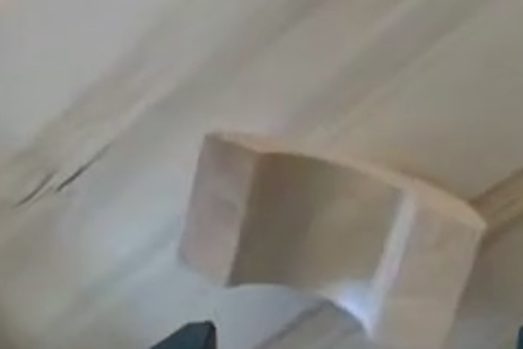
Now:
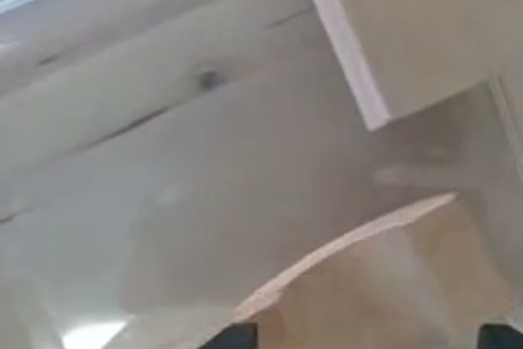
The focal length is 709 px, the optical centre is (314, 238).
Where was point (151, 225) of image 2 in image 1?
out of view
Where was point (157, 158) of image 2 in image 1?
out of view
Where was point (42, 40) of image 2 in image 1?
out of view
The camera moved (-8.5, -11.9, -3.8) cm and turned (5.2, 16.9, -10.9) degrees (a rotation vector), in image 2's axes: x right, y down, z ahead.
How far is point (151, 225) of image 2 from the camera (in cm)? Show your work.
Match in image 1: out of view, so can't triangulate
Estimated depth ≈ 18.6 cm
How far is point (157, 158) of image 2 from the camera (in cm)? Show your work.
Match in image 1: out of view, so can't triangulate
Estimated depth ≈ 18.4 cm
